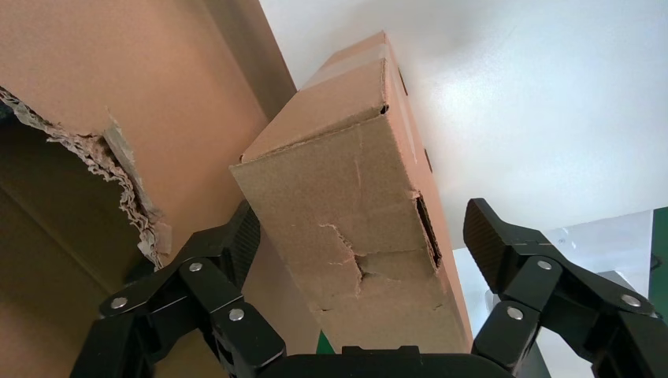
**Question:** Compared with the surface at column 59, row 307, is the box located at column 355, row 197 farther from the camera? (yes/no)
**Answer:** No

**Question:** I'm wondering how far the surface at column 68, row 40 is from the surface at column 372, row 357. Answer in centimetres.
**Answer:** 21 centimetres

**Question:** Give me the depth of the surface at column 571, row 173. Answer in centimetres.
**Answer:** 34 centimetres

